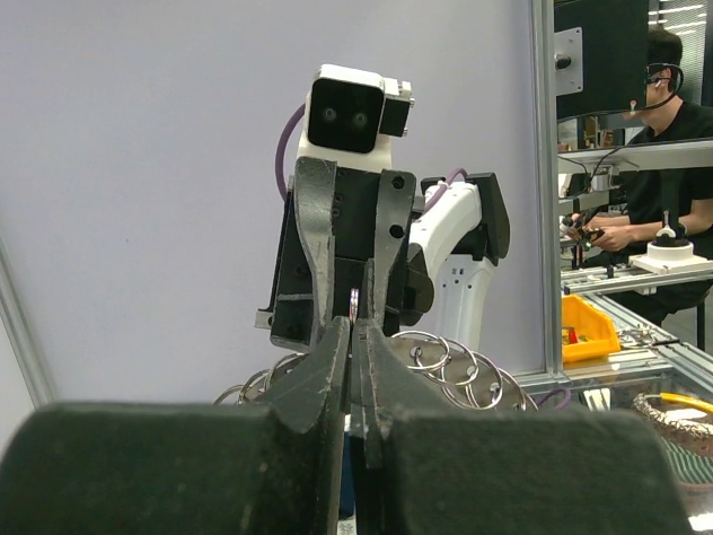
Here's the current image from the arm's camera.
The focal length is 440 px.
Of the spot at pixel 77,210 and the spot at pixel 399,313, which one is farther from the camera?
It would be the spot at pixel 77,210.
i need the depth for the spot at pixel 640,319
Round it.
Approximately 40 inches.
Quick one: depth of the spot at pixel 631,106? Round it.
About 32 inches.
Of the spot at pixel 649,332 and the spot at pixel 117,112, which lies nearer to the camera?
The spot at pixel 117,112, it seems.
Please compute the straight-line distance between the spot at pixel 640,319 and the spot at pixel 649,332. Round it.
Best guess: 3 inches.
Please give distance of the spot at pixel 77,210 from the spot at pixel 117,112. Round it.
About 8 inches apart.
